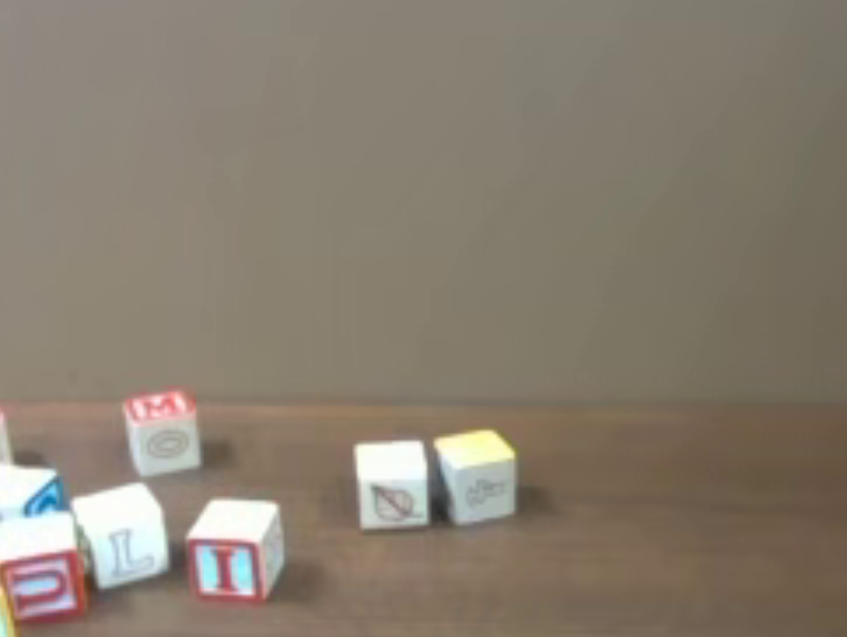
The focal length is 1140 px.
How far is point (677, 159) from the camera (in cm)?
58.2
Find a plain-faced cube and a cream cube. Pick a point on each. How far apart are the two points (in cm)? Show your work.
Plain-faced cube: at (477, 460), depth ≈ 50.6 cm
Cream cube: at (120, 512), depth ≈ 46.1 cm
Offset in the image plane ≈ 14.6 cm
Depth offset = 50.6 - 46.1 = 4.5 cm
Straight-line distance = sqrt(offset in the image plane^2 + depth offset^2) = sqrt(14.6^2 + 4.5^2) = 15.3 cm
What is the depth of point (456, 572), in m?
0.480
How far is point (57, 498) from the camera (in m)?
0.487
